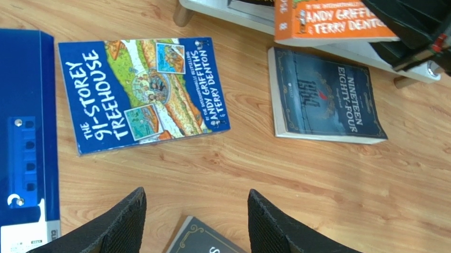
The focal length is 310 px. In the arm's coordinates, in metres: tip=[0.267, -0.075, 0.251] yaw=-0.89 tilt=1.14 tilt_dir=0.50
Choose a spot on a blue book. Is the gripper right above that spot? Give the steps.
Blue book: at (146, 100)
Going straight down, the gripper lands at: (123, 215)
Error right in the picture ≈ 0.015 m
Error up in the picture ≈ 0.140 m
Picture right, in the arm's axes = (cos(yaw), sin(yaw)) = (cos(-0.89), sin(-0.89)) = (0.629, -0.777)
Picture up, in the arm's axes = (-sin(yaw), cos(yaw)) = (0.777, 0.629)
Move = error right × picture right + error up × picture up = 0.015 × (0.629, -0.777) + 0.140 × (0.777, 0.629) = (0.118, 0.076) m
New position = tip + move = (0.267, -0.075) + (0.118, 0.076) = (0.385, 0.001) m
Length of the move = √(0.118² + 0.076²) = 0.140 m
Lined up (within 0.02 m)? 0.140 ≥ 0.02, so no
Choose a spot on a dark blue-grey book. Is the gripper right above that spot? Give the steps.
Dark blue-grey book: at (323, 102)
Going straight down, the gripper lands at: (123, 215)
Error right in the picture ≈ 0.302 m
Error up in the picture ≈ 0.188 m
Picture right, in the arm's axes = (cos(yaw), sin(yaw)) = (cos(-0.89), sin(-0.89)) = (0.629, -0.777)
Picture up, in the arm's axes = (-sin(yaw), cos(yaw)) = (0.777, 0.629)
Move = error right × picture right + error up × picture up = 0.302 × (0.629, -0.777) + 0.188 × (0.777, 0.629) = (0.336, -0.116) m
New position = tip + move = (0.267, -0.075) + (0.336, -0.116) = (0.603, -0.191) m
Length of the move = √(0.336² + (-0.116)²) = 0.355 m
Lined up (within 0.02 m)? 0.355 ≥ 0.02, so no
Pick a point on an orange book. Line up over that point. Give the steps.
Orange book: at (323, 14)
Going straight down, the gripper lands at: (123, 215)
Error right in the picture ≈ 0.178 m
Error up in the picture ≈ 0.216 m
Picture right, in the arm's axes = (cos(yaw), sin(yaw)) = (cos(-0.89), sin(-0.89)) = (0.629, -0.777)
Picture up, in the arm's axes = (-sin(yaw), cos(yaw)) = (0.777, 0.629)
Move = error right × picture right + error up × picture up = 0.178 × (0.629, -0.777) + 0.216 × (0.777, 0.629) = (0.280, -0.002) m
New position = tip + move = (0.267, -0.075) + (0.280, -0.002) = (0.547, -0.077) m
Length of the move = √(0.280² + (-0.002)²) = 0.280 m
Lined up before moving (within 0.02 m)? 0.280 ≥ 0.02, so no
